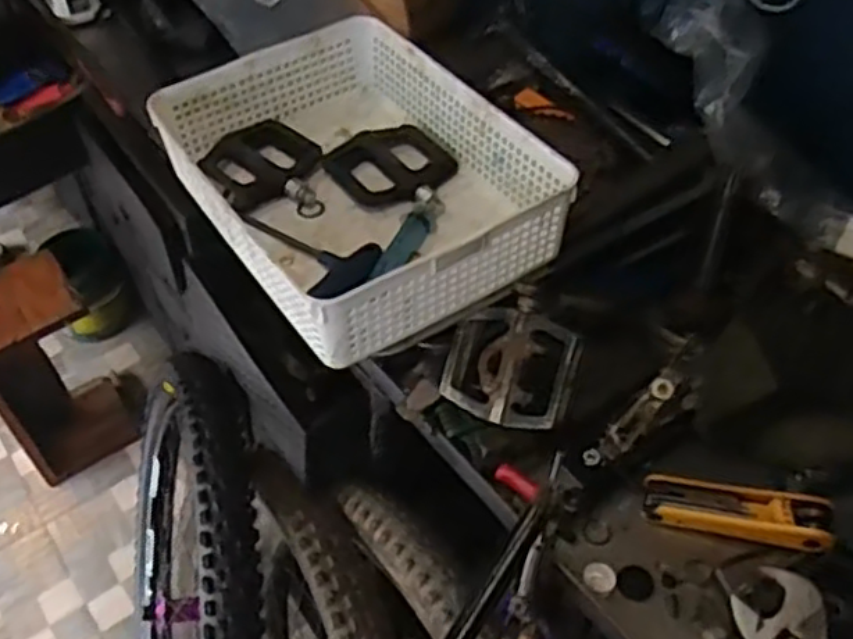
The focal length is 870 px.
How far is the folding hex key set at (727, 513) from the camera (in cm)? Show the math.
Endpoints: (644, 497), (830, 527)
True size ≈ 14.3 cm
Apparent size = √((830 − 644)² + (527 − 497)²) = 188 px
Distance = focal length × true size ÷ apparent size = 870 × 14.3 ÷ 188 = 66.2 cm
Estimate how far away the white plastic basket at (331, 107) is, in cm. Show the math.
Endpoints: (277, 308), (563, 156)
True size ≈ 28.4 cm
Apparent size = √((563 − 277)² + (308 − 156)²) = 324 px
Distance = focal length × true size ÷ apparent size = 870 × 28.4 ÷ 324 = 76.3 cm
